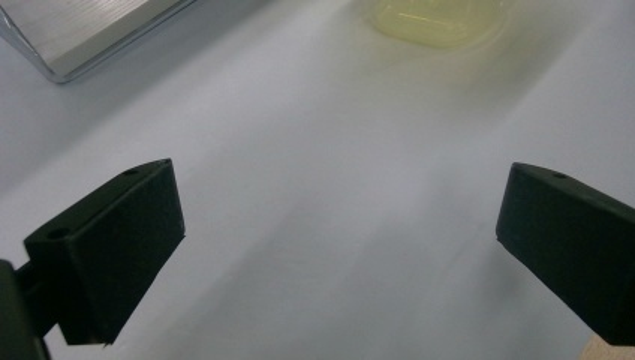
> closest to cam between the point at (348, 80) and the point at (262, 341)? Tell me briefly.
The point at (262, 341) is closer.
> closest to cam between the point at (122, 267) and the point at (545, 122)? Tell me briefly.
The point at (122, 267) is closer.
> closest to cam between the point at (417, 183) and the point at (135, 299)? Tell me briefly.
The point at (135, 299) is closer.
> what is distance of the point at (322, 177) to the camera
Report lengths in inches. Tell me briefly.
Its depth is about 5 inches.
> Work out how far the point at (417, 183) is from the point at (122, 267). Report lengths in inches. Tell me briefly.
roughly 4 inches
> What distance is there between the point at (348, 80) and the point at (135, 299)? Report lengths in inches. Tell me briefly.
The distance is about 5 inches.
